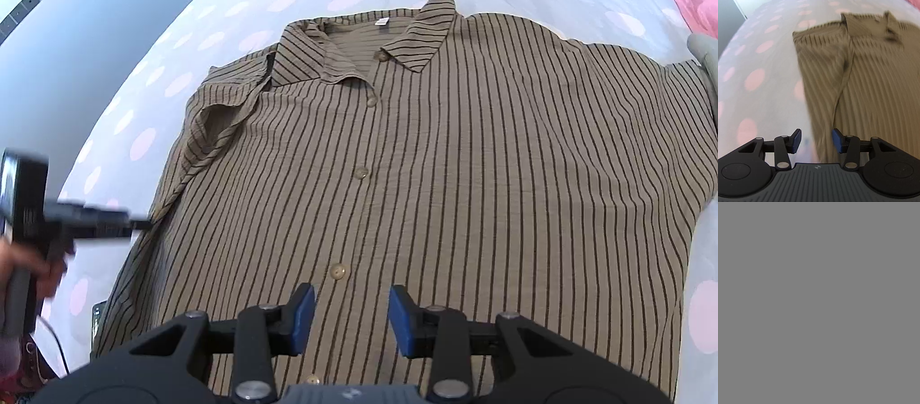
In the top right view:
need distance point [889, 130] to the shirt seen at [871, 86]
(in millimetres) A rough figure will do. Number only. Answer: 88
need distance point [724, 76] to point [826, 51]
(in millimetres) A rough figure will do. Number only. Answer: 391
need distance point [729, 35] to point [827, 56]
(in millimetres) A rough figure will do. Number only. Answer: 1938
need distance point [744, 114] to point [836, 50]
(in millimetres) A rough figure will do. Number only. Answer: 262
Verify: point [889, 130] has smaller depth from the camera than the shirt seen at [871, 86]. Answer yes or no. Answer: Yes
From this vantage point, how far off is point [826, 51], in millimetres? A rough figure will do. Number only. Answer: 250
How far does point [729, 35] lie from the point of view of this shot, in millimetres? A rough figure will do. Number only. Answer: 1186
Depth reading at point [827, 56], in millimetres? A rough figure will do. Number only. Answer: 243
